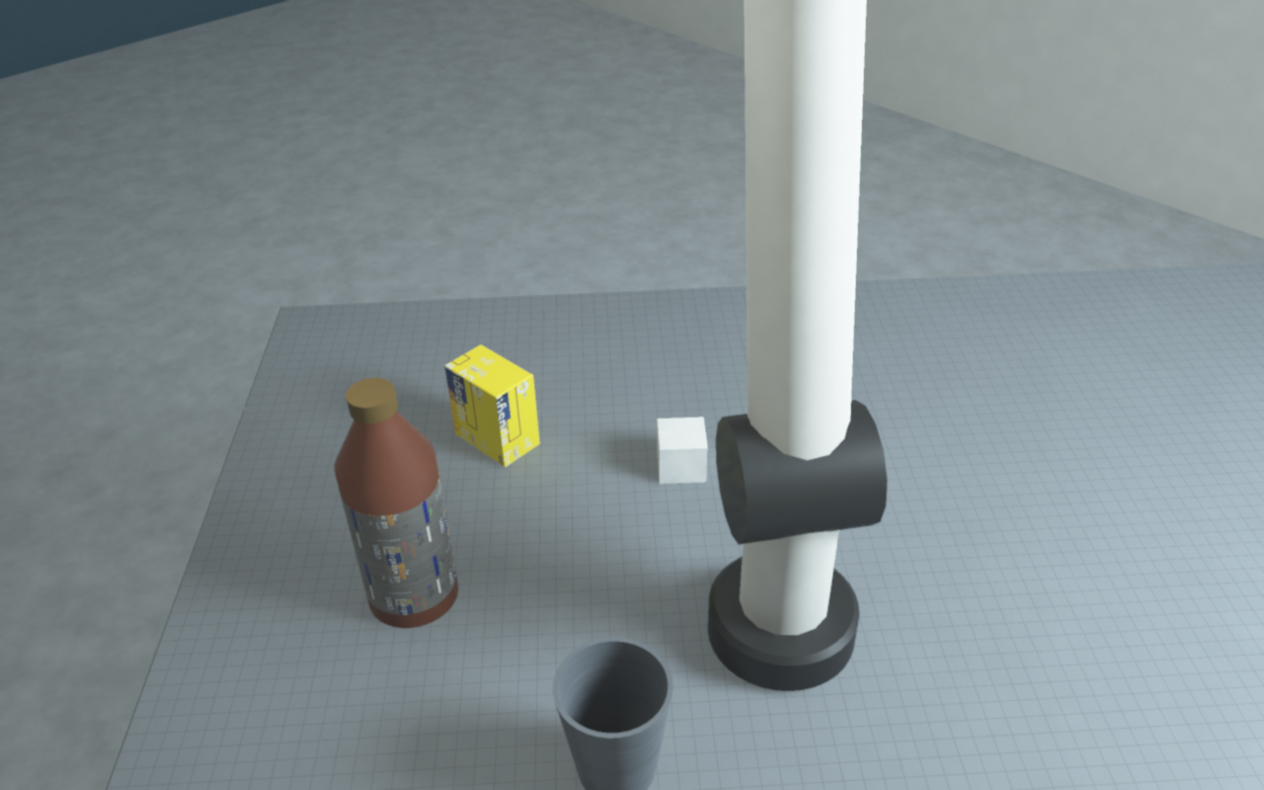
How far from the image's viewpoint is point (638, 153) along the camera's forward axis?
2.876m

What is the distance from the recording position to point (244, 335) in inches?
88.26

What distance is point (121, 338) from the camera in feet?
7.354

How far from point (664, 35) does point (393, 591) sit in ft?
10.302

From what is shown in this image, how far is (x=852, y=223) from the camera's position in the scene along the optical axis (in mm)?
568

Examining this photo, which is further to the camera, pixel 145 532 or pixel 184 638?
pixel 145 532

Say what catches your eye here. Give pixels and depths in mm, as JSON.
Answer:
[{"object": "bottle", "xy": [395, 511], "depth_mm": 688}, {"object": "cup", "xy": [613, 703], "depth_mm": 669}]

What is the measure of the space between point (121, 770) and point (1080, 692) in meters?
0.617

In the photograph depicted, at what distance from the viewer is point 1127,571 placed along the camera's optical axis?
0.787 m

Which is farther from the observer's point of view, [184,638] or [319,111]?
[319,111]

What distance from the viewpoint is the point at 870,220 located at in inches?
101.22

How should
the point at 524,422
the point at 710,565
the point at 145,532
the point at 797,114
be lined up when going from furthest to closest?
the point at 145,532, the point at 524,422, the point at 710,565, the point at 797,114

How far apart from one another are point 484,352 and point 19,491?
4.557 ft

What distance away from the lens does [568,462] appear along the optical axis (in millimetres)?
892

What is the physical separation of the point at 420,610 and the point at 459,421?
0.201 m

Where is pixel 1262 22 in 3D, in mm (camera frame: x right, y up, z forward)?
(1338, 791, 2277)

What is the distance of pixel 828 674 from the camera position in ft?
2.317

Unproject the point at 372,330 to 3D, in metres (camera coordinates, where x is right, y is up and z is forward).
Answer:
(-0.253, 0.063, 1.048)
